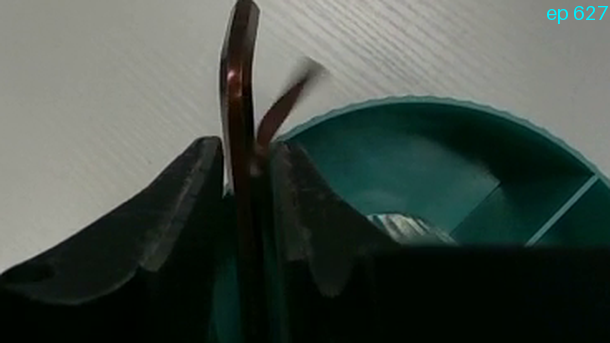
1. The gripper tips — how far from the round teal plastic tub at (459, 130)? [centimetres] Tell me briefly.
9.6 cm from the fingertips.
